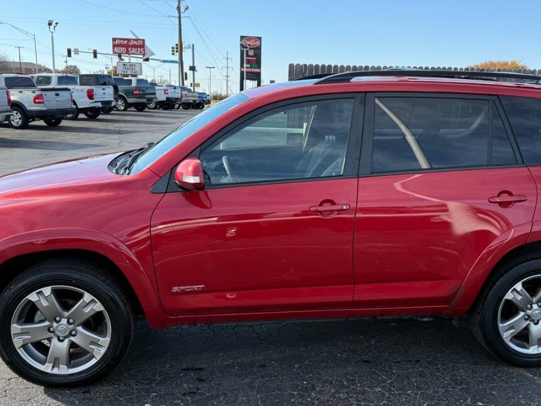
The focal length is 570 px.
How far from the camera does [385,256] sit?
11.4ft

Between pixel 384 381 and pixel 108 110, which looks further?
pixel 108 110

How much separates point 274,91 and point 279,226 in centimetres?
87

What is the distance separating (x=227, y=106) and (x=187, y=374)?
1752 millimetres

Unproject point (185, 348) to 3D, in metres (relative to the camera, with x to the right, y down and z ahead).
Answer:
(-0.60, 1.02, 4.05)

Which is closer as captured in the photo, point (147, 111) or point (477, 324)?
point (477, 324)

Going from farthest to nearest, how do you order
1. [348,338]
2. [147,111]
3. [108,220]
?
1. [147,111]
2. [348,338]
3. [108,220]

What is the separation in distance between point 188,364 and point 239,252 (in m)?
0.95

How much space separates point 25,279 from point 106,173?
80 cm

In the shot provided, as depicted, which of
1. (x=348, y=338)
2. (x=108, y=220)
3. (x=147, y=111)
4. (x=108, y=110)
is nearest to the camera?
(x=108, y=220)

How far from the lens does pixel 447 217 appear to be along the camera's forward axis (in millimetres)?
3471

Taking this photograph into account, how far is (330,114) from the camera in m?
3.61

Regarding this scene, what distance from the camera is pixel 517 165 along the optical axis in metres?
3.63

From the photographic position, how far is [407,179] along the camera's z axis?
3500mm

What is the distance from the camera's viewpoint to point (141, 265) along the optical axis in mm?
3367

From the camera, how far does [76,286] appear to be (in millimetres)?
3373

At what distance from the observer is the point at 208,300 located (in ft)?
11.4

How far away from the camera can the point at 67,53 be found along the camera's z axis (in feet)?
231

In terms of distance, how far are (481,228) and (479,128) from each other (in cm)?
67

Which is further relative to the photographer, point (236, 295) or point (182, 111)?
point (182, 111)

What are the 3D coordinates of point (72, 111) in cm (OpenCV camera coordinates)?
(-731, -336, 2176)

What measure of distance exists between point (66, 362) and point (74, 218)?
0.89 metres

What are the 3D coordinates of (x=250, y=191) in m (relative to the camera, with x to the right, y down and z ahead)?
(-0.11, -0.07, 3.42)
